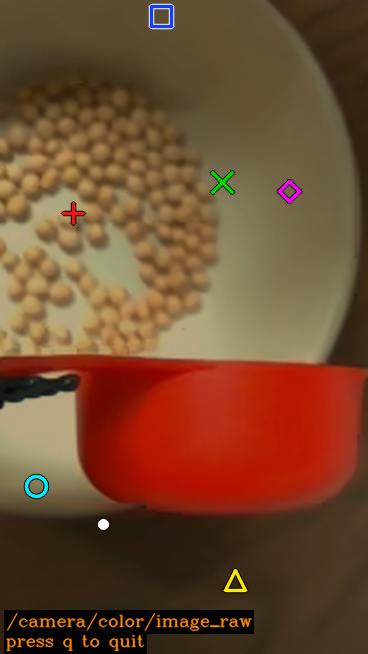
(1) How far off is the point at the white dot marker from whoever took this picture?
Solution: It's about 0.326 metres away.
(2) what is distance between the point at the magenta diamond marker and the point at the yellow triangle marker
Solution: Looks like 0.202 metres.
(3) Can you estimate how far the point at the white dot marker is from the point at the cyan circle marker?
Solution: Roughly 0.119 metres.
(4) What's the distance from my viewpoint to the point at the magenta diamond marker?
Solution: The point at the magenta diamond marker sits about 0.239 metres away.
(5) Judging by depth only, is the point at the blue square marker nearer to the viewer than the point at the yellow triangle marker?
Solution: yep
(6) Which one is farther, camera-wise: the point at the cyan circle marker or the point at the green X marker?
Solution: That's the point at the green X marker.
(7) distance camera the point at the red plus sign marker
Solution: That's 0.256 metres.
